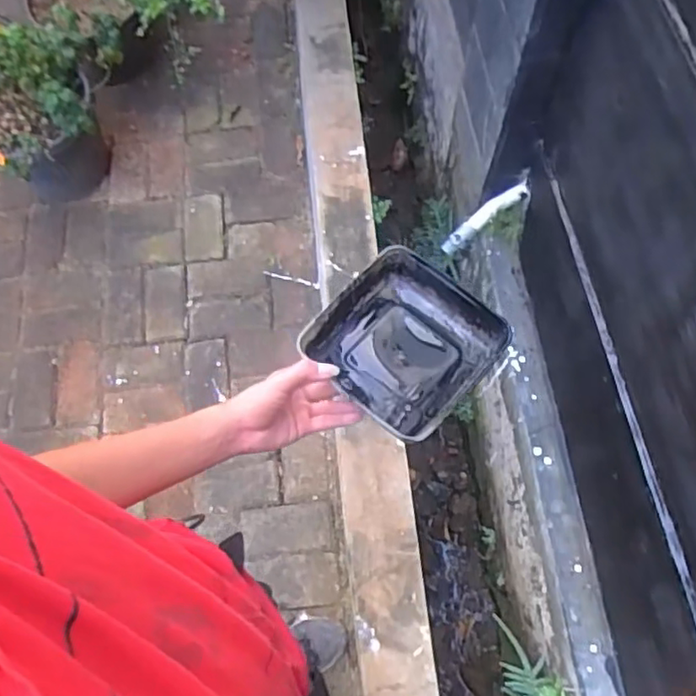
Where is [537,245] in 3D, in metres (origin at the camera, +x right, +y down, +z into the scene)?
(0.435, -0.235, 1.461)

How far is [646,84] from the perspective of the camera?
34.86 inches

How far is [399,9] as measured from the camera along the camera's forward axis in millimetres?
2238

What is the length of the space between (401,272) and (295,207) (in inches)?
42.72

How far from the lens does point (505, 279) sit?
4.854ft

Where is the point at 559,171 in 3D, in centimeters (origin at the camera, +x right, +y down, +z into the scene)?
(41.4, -34.5, 124.1)

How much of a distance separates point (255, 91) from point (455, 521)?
1358mm

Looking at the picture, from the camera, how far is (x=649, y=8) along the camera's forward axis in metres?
0.852

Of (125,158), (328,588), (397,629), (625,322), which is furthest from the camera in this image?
(125,158)

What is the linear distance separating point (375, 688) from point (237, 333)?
0.836 m

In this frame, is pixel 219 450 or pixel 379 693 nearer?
pixel 219 450

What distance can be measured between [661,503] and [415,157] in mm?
1542

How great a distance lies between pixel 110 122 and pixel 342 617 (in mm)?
1486

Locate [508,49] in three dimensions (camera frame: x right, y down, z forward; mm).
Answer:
(290, -540, 1149)

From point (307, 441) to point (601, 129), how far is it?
860 mm

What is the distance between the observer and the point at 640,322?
3.196ft

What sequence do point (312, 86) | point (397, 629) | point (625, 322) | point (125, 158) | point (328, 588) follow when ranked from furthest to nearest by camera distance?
1. point (125, 158)
2. point (312, 86)
3. point (328, 588)
4. point (397, 629)
5. point (625, 322)

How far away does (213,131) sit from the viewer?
70.97 inches

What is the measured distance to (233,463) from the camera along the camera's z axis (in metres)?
1.491

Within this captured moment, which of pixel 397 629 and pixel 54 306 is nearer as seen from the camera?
pixel 397 629

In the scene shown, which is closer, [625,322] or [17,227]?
[625,322]

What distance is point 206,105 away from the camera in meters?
1.815

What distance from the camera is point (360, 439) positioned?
4.237 feet
